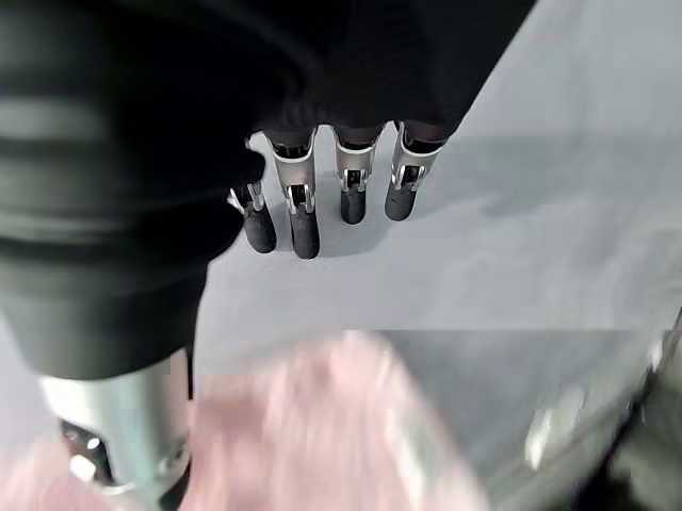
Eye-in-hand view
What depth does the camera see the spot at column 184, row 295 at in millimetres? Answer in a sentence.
The distance from the camera to the spot at column 184, row 295 comes out to 66 mm.
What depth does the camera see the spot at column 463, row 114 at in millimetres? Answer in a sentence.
The distance from the camera to the spot at column 463, row 114 comes out to 98 mm.
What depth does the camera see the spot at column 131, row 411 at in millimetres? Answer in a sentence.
The distance from the camera to the spot at column 131, row 411 comes out to 65 mm.
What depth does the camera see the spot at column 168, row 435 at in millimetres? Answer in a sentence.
The distance from the camera to the spot at column 168, row 435 comes out to 77 mm.
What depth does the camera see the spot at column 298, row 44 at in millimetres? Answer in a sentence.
The distance from the camera to the spot at column 298, row 44 comes out to 57 mm.
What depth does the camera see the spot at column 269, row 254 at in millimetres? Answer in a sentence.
The distance from the camera to the spot at column 269, row 254 comes out to 179 mm.
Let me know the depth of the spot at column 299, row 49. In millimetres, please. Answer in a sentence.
Seen from the camera, the spot at column 299, row 49 lies at a depth of 59 mm.
